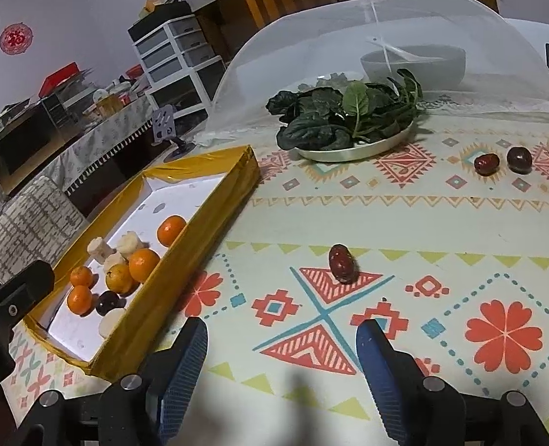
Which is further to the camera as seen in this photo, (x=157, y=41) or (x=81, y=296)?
(x=157, y=41)

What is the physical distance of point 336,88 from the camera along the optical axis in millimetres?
554

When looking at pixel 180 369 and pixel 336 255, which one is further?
pixel 336 255

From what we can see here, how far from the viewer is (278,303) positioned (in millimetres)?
219

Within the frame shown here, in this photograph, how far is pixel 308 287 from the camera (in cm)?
22.2

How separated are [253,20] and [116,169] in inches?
51.35

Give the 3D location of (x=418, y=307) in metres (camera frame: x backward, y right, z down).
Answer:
(-0.174, 0.094, 0.054)

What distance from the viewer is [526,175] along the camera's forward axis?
22.2 cm

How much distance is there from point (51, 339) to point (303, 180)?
361 mm

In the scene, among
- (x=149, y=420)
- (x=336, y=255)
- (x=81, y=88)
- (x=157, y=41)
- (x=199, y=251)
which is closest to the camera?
(x=149, y=420)

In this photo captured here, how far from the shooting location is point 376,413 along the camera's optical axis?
0.434 ft

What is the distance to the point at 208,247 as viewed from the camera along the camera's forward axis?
295mm

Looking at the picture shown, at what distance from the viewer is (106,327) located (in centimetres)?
21.2

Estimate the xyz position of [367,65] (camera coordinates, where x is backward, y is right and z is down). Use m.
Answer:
(-0.425, 0.148, -0.260)

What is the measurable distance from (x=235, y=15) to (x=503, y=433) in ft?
6.291

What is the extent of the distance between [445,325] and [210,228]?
0.228m

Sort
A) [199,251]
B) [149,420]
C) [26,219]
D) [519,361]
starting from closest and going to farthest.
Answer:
[149,420]
[519,361]
[199,251]
[26,219]

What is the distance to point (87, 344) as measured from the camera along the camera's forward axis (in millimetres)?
248

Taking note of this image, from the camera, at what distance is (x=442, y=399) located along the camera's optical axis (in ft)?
0.203

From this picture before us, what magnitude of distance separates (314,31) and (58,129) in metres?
1.310

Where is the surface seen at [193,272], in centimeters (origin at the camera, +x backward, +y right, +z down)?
(-27.3, -7.7, 4.6)

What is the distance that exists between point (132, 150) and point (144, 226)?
1.637 meters

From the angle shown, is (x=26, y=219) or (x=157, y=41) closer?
(x=26, y=219)
